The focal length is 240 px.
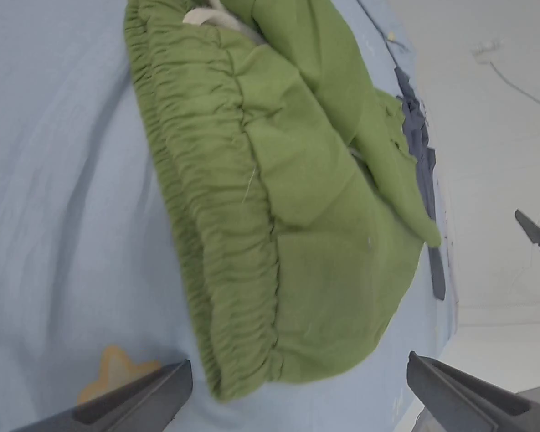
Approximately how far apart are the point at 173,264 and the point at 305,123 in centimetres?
8.4

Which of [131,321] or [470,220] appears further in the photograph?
[470,220]

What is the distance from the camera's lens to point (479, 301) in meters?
0.647

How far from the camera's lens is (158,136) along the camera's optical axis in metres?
0.085

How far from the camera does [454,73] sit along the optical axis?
93.2cm

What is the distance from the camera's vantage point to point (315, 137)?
10.6cm

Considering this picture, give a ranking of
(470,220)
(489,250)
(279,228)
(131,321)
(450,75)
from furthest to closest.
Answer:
(450,75), (470,220), (489,250), (279,228), (131,321)

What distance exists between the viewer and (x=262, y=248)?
0.286ft

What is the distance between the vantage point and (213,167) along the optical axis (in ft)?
0.268

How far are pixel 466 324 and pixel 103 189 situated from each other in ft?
3.532

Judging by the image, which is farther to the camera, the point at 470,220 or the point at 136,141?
the point at 470,220

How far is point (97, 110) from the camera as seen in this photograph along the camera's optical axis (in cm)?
7.6

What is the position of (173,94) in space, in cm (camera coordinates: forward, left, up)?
(7.9, 3.5, 4.4)

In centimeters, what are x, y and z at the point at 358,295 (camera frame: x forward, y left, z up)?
(10.8, -4.4, -4.0)

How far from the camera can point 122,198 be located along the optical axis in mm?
79

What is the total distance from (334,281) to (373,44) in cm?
62.9

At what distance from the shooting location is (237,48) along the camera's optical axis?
95mm

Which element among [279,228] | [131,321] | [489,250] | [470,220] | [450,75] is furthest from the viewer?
[450,75]

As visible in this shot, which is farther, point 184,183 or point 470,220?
point 470,220

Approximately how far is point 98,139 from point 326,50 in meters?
0.122

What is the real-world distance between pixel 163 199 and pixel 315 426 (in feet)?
0.499

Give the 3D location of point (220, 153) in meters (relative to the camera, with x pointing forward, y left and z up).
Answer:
(0.083, 0.018, 0.022)

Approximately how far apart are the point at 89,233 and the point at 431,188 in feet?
2.577
